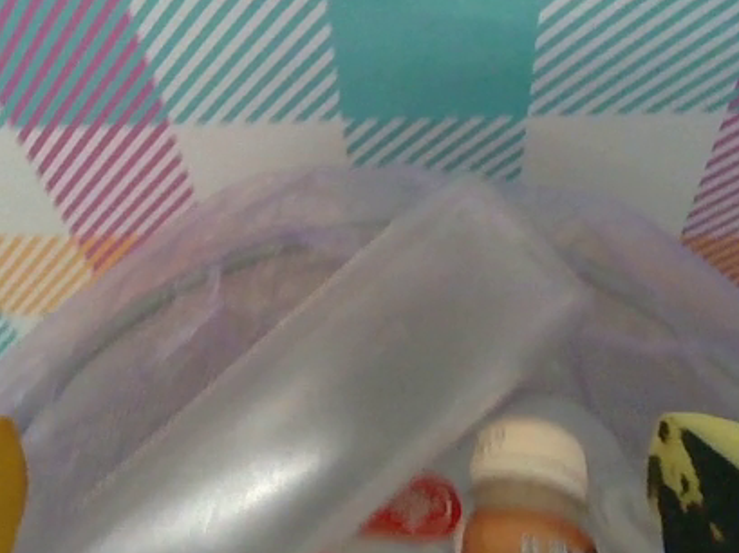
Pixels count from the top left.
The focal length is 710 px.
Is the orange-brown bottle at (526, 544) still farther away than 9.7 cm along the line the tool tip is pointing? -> no
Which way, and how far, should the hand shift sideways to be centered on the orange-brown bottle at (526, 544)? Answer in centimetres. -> 5 cm to the right
